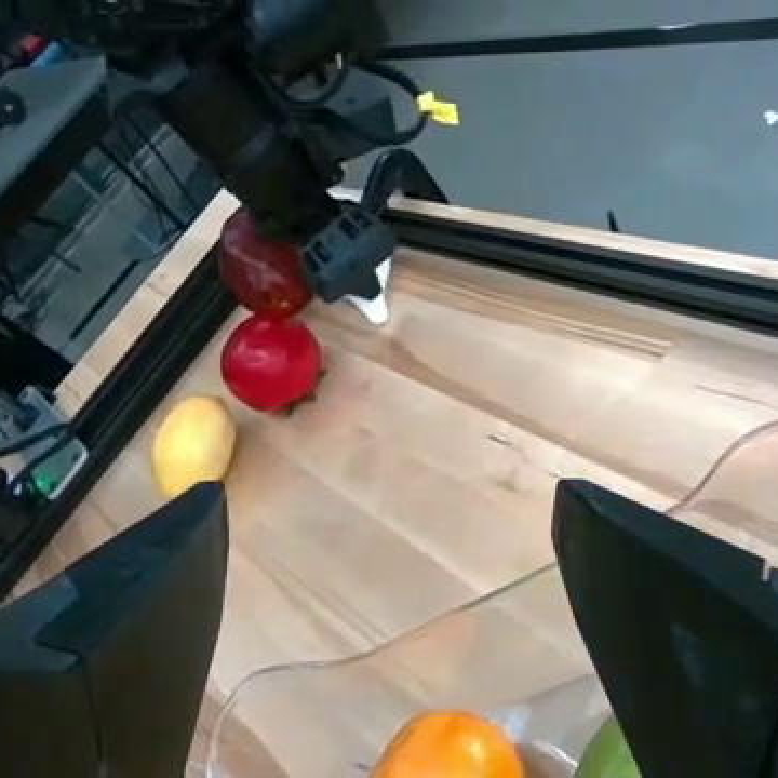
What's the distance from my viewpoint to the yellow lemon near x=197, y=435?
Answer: 49.0cm
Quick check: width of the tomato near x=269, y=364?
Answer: 7.2cm
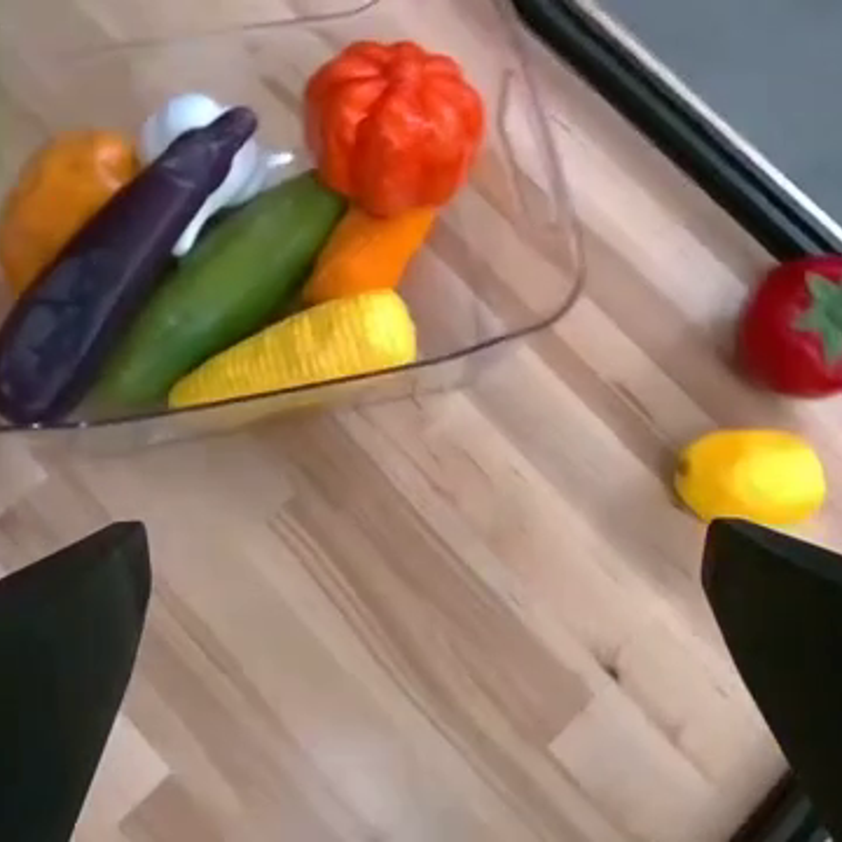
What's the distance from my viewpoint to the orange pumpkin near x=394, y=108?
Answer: 32.0cm
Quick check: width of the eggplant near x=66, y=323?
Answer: 3.7cm
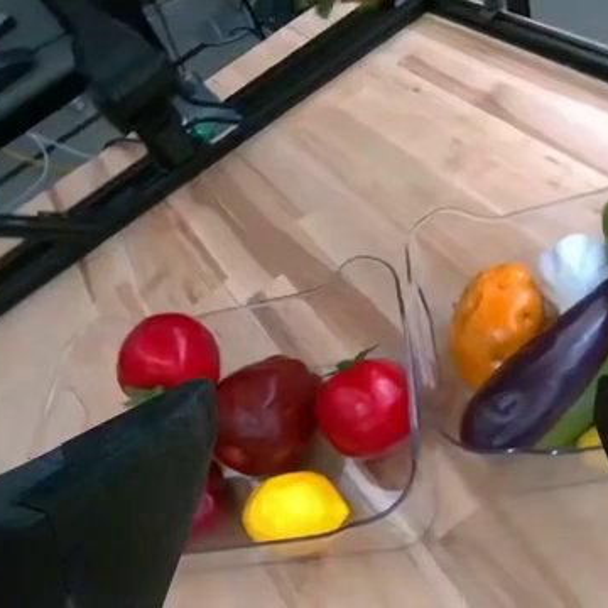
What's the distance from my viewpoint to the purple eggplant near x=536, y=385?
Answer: 30.2cm
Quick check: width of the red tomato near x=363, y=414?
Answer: 5.9cm
